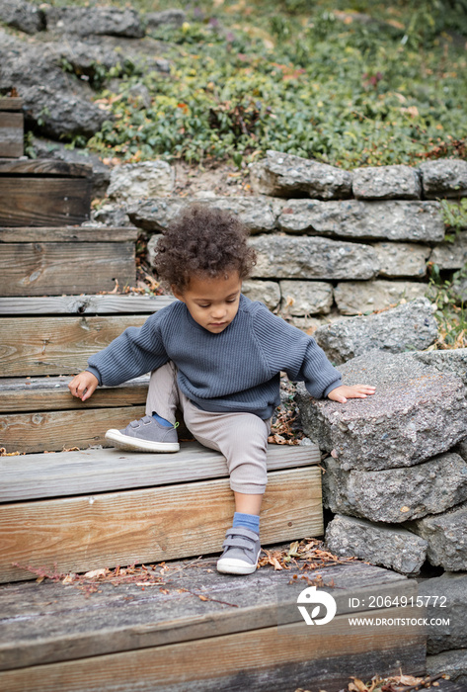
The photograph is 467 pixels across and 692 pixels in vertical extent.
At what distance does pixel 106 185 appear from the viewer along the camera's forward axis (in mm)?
3848

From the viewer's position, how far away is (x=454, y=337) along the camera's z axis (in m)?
3.22

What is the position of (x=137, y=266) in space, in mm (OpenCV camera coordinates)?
(-626, -520, 3479)

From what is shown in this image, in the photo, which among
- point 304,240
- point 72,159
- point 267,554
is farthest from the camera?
point 72,159

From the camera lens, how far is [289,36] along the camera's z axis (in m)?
6.50

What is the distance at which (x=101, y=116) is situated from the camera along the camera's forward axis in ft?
13.7

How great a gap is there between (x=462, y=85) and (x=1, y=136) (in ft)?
16.3

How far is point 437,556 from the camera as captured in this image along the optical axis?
6.95ft

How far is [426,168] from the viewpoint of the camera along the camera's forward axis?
3562 millimetres

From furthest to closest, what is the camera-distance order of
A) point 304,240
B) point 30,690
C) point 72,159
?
point 72,159 → point 304,240 → point 30,690

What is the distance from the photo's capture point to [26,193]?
11.2 ft

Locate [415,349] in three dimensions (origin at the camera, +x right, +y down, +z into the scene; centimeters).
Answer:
(100, 2, 292)

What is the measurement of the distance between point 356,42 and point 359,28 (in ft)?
1.98

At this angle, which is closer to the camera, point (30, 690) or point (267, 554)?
point (30, 690)

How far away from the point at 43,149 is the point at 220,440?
2928 millimetres

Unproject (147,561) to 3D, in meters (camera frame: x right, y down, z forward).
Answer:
(-0.33, 0.83, 2.05)

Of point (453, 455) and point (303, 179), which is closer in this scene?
point (453, 455)

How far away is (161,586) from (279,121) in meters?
3.38

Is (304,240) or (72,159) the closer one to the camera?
(304,240)

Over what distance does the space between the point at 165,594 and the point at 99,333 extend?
1467 millimetres

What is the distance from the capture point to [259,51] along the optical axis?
5707mm

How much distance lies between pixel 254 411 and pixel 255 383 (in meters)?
0.13

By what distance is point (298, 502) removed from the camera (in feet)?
7.38
